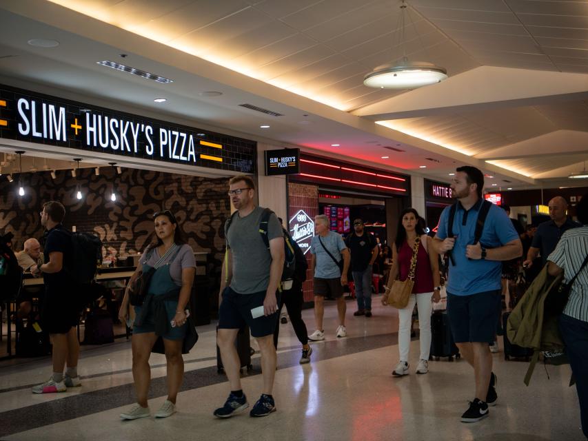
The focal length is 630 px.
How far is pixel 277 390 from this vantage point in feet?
17.2

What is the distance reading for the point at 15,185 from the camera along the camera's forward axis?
15.0m

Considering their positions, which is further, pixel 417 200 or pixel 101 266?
pixel 417 200

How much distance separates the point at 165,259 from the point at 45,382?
234 cm

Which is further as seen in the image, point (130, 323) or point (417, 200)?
point (417, 200)

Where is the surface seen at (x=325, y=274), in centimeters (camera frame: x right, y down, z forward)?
(41, 70, 817)

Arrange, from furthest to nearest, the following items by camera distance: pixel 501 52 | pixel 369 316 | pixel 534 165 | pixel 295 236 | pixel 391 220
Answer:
pixel 534 165
pixel 391 220
pixel 295 236
pixel 369 316
pixel 501 52

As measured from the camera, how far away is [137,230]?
13877 mm

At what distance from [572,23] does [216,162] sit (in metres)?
5.73

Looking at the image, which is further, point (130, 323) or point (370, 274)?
point (370, 274)

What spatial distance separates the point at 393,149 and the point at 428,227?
786cm

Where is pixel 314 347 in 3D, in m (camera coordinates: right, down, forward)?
(0.24, 1.50, 7.46)

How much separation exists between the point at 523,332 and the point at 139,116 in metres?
6.69

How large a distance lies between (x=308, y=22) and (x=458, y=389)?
4441mm

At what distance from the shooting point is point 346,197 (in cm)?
1881

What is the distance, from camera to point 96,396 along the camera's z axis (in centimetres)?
533

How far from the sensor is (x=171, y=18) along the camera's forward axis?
6.63 meters

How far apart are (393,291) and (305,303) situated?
7348 millimetres

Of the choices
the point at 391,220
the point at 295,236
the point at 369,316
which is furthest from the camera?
the point at 391,220

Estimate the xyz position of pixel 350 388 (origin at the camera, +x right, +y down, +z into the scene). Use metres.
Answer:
(0.47, 1.40, 5.24)

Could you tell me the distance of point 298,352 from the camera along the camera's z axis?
714 centimetres

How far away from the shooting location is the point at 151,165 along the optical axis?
917cm

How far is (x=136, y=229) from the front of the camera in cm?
1389
